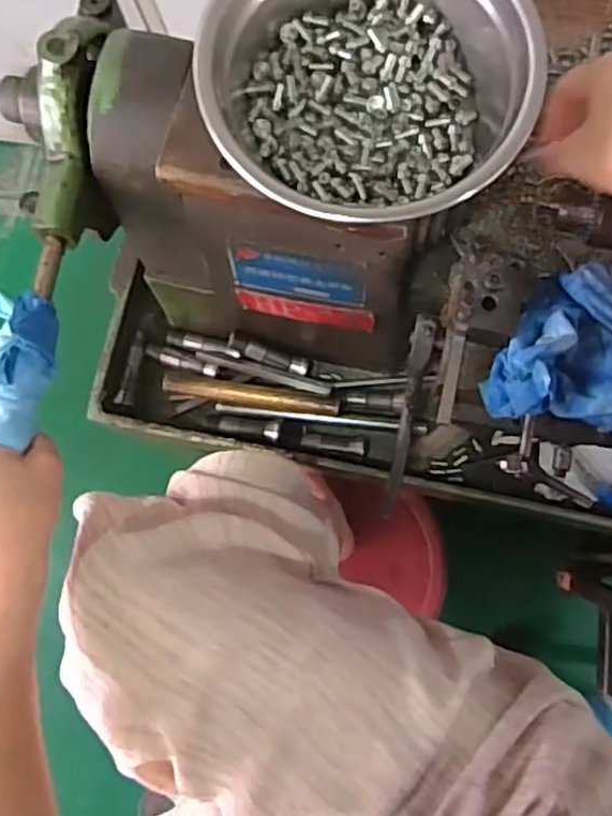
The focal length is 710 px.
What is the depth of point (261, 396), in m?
0.638
